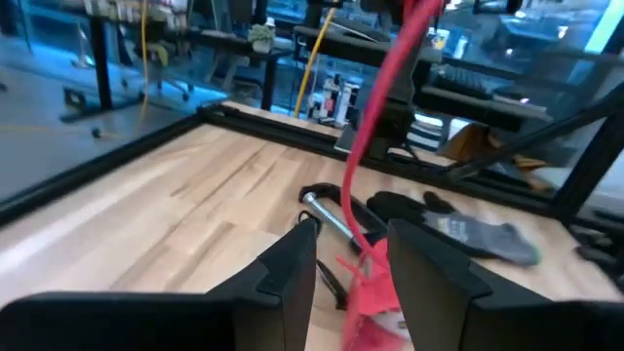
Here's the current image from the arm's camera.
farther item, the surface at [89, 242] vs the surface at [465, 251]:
The surface at [465, 251]
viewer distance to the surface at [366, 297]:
10.2 inches
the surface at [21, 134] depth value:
79.0 inches
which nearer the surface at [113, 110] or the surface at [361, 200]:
The surface at [361, 200]
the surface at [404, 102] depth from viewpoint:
22.1 inches
